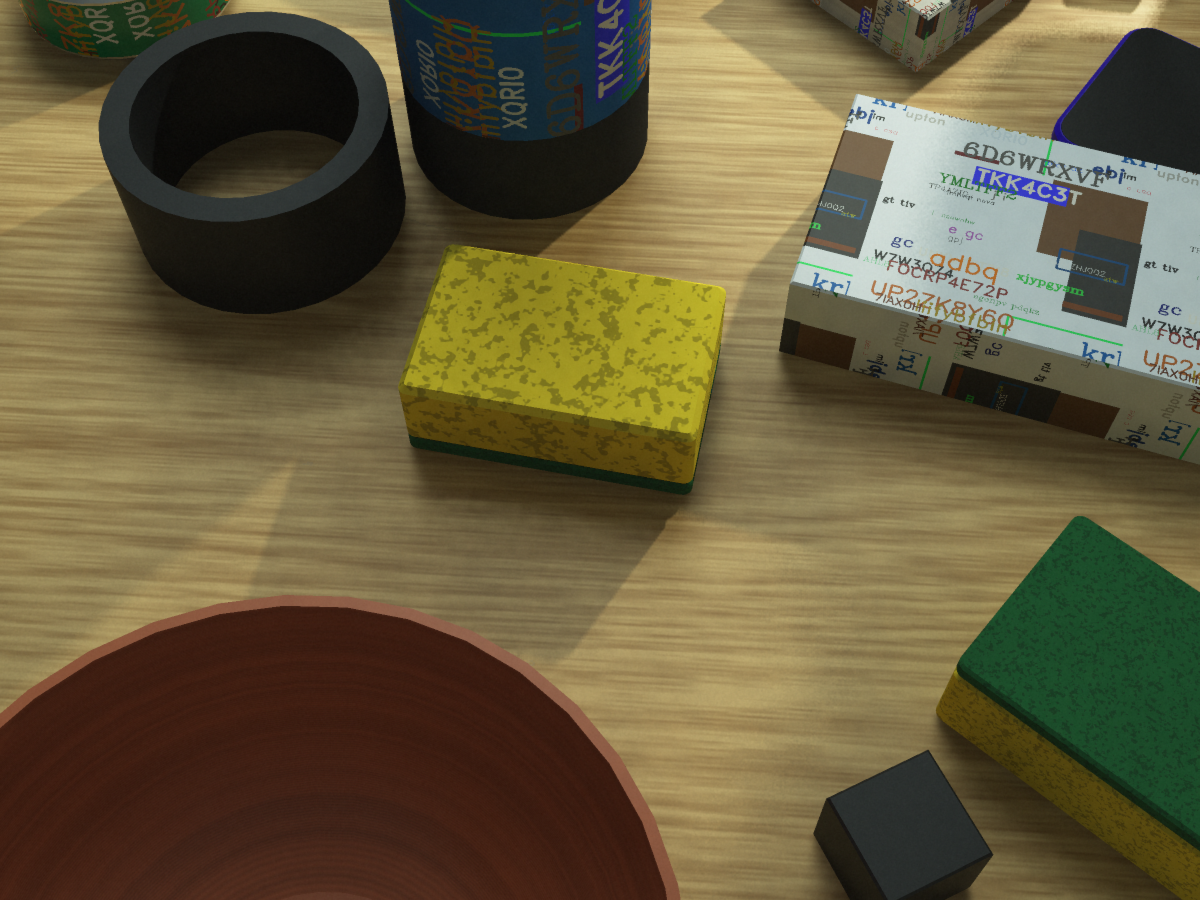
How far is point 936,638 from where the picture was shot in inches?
17.39

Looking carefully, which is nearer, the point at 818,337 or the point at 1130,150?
the point at 818,337

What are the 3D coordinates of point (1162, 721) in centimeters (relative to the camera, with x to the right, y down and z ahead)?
(14.7, 7.1, 38.8)

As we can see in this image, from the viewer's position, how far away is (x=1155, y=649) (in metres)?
0.399

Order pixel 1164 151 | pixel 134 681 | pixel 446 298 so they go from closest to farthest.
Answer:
pixel 134 681 < pixel 446 298 < pixel 1164 151

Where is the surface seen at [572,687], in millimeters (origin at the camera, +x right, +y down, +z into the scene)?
(-8, 70, 434)

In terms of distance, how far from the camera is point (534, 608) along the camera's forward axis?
0.448 m

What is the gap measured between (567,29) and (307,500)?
168 mm

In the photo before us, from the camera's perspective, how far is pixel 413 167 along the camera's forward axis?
54.3 cm

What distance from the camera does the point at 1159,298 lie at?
46.1 cm

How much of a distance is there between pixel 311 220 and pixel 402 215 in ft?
0.184

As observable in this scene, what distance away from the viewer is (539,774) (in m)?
0.376

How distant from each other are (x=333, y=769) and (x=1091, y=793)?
203mm

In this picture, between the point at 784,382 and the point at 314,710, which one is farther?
the point at 784,382

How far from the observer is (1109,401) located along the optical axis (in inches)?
18.16

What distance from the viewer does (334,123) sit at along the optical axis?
54.1 centimetres

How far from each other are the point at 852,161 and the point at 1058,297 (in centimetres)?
8.2
